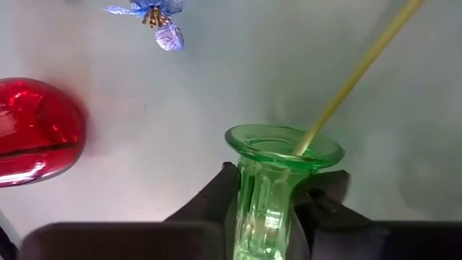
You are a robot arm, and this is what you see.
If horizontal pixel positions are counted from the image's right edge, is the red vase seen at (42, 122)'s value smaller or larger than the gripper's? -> larger
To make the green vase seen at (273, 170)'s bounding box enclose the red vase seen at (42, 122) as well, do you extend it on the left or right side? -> left
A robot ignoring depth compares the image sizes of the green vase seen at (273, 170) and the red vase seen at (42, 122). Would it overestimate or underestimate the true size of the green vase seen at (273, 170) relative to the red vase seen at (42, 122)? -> overestimate
